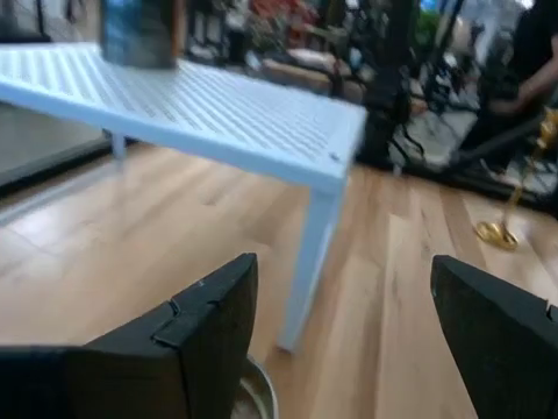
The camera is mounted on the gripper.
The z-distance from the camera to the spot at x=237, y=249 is 41.2 cm.
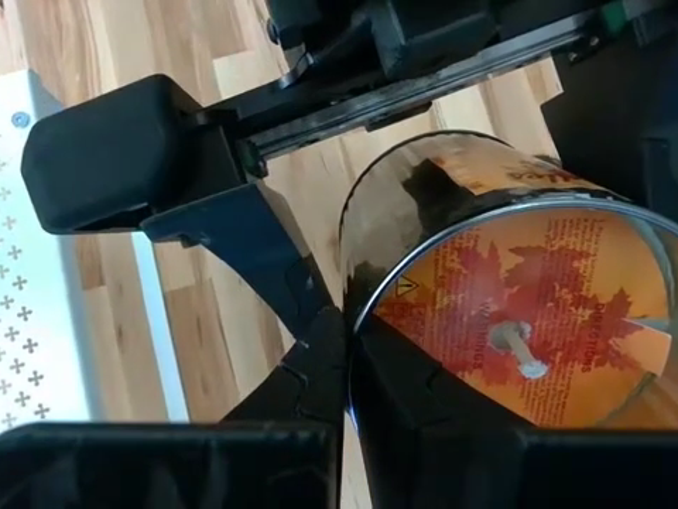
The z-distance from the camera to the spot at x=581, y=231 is 10.6 cm.
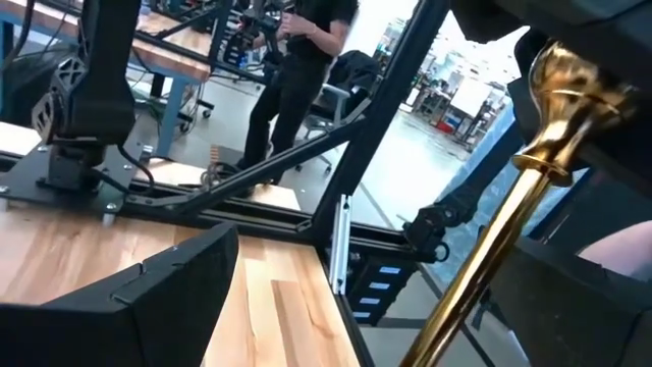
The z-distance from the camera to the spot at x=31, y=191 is 38.7 cm.
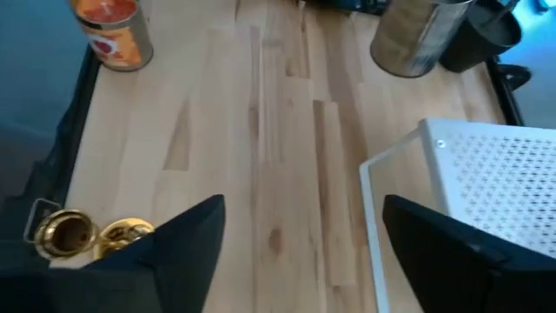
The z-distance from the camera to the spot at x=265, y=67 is 46.2 cm.
